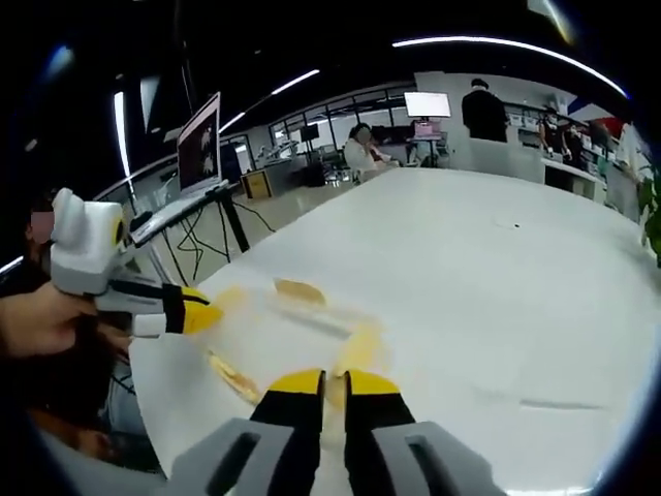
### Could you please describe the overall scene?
The view is a wide, curved image of a large white table in an indoor workspace with a dark ceiling and bright strip lights. Black and yellow gripper tips appear at the bottom, and a hand on the left holds a similar white device near some yellowish items on the table. Several people and a bright monitor are visible in the background.

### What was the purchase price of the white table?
The photo cannot tell its price.

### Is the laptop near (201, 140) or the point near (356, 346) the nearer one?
the point near (356, 346)

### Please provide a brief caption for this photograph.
Grippers with yellow tips are positioned over a white table in an indoor workspace.

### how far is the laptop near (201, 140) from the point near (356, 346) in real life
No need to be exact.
about 0.5 meters

